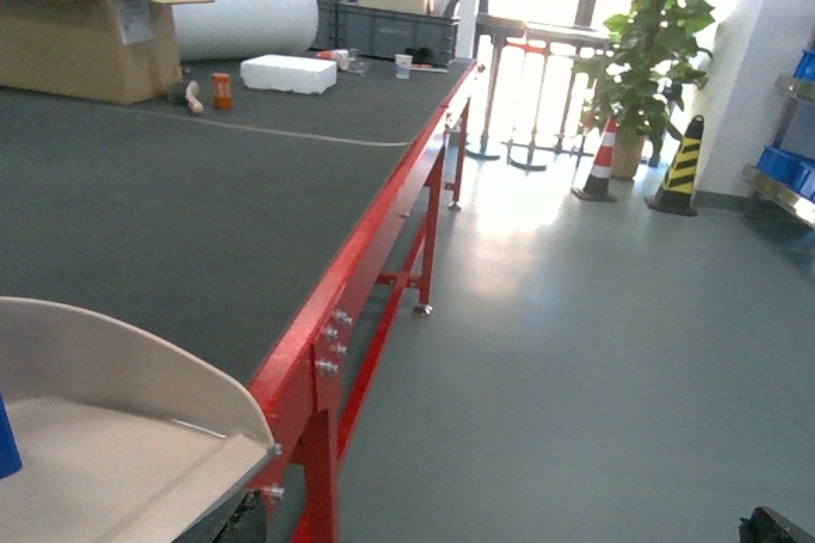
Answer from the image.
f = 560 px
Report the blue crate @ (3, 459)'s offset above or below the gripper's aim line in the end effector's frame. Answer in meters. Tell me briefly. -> Go 0.103 m down.
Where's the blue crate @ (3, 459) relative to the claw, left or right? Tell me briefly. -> The blue crate @ (3, 459) is positioned to the gripper's left.
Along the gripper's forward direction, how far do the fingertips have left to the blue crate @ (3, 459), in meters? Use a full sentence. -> The fingertips would draw level with the blue crate @ (3, 459) after a forward move of 0.118 m.
